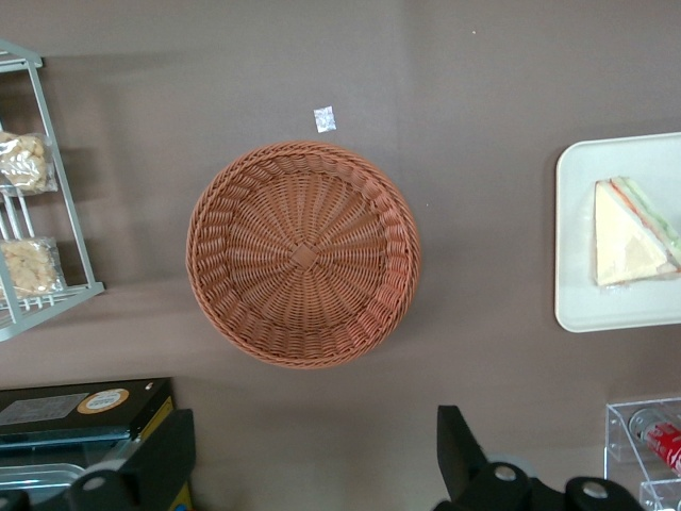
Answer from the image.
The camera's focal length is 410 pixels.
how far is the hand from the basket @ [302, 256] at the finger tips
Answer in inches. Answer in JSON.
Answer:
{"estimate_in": 15.9}
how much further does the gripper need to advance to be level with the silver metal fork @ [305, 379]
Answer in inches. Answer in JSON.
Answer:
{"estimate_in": null}
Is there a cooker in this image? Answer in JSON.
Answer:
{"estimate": false}
